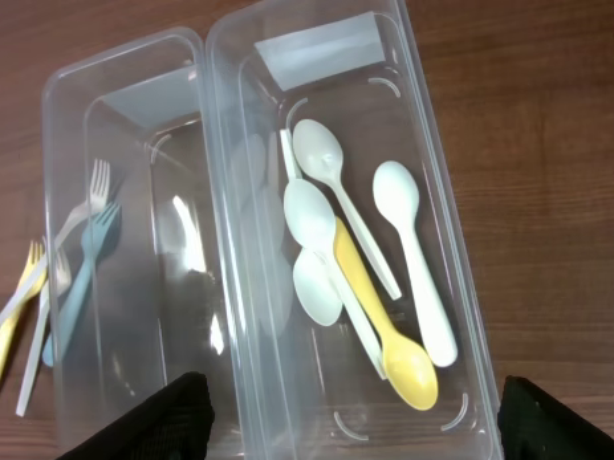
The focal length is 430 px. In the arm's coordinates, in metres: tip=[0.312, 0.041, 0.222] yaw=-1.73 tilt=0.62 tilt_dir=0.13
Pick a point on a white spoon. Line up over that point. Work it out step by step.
White spoon: at (394, 187)
Spot straight below the gripper: (418, 334)
Gap right in the picture ≈ -0.014 m
Gap up in the picture ≈ 0.108 m
Picture right, in the arm's axes = (cos(yaw), sin(yaw)) = (cos(-1.73), sin(-1.73)) = (-0.159, -0.987)
Picture up, in the arm's axes = (-sin(yaw), cos(yaw)) = (0.987, -0.159)
Move = gap right × picture right + gap up × picture up = -0.014 × (-0.159, -0.987) + 0.108 × (0.987, -0.159) = (0.109, -0.003) m
New position = tip + move = (0.312, 0.041) + (0.109, -0.003) = (0.421, 0.038) m
Distance to move = √(0.109² + (-0.003)²) = 0.109 m
Already lined up (within 0.02 m)? 0.109 ≥ 0.02, so no
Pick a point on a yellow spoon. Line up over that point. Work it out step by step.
Yellow spoon: at (406, 362)
Spot straight below the gripper: (418, 334)
Gap right in the picture ≈ -0.008 m
Gap up in the picture ≈ -0.019 m
Picture right, in the arm's axes = (cos(yaw), sin(yaw)) = (cos(-1.73), sin(-1.73)) = (-0.159, -0.987)
Picture up, in the arm's axes = (-sin(yaw), cos(yaw)) = (0.987, -0.159)
Move = gap right × picture right + gap up × picture up = -0.008 × (-0.159, -0.987) + (-0.019) × (0.987, -0.159) = (-0.017, 0.011) m
New position = tip + move = (0.312, 0.041) + (-0.017, 0.011) = (0.295, 0.052) m
Distance to move = √((-0.017)² + 0.011²) = 0.02025 m
Already lined up (within 0.02 m)? 0.02025 ≥ 0.02, so no
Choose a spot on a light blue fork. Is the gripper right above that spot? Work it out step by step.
Light blue fork: at (102, 223)
Spot straight below the gripper: (418, 334)
Gap right in the picture ≈ -0.290 m
Gap up in the picture ≈ 0.096 m
Picture right, in the arm's axes = (cos(yaw), sin(yaw)) = (cos(-1.73), sin(-1.73)) = (-0.159, -0.987)
Picture up, in the arm's axes = (-sin(yaw), cos(yaw)) = (0.987, -0.159)
Move = gap right × picture right + gap up × picture up = -0.290 × (-0.159, -0.987) + 0.096 × (0.987, -0.159) = (0.141, 0.271) m
New position = tip + move = (0.312, 0.041) + (0.141, 0.271) = (0.453, 0.312) m
Distance to move = √(0.141² + 0.271²) = 0.305 m
Lined up (within 0.02 m)? 0.305 ≥ 0.02, so no
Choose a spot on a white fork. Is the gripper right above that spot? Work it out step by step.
White fork: at (61, 264)
Spot straight below the gripper: (418, 334)
Gap right in the picture ≈ -0.331 m
Gap up in the picture ≈ 0.058 m
Picture right, in the arm's axes = (cos(yaw), sin(yaw)) = (cos(-1.73), sin(-1.73)) = (-0.159, -0.987)
Picture up, in the arm's axes = (-sin(yaw), cos(yaw)) = (0.987, -0.159)
Move = gap right × picture right + gap up × picture up = -0.331 × (-0.159, -0.987) + 0.058 × (0.987, -0.159) = (0.110, 0.317) m
New position = tip + move = (0.312, 0.041) + (0.110, 0.317) = (0.422, 0.358) m
Distance to move = √(0.110² + 0.317²) = 0.336 m
Lined up (within 0.02 m)? 0.336 ≥ 0.02, so no
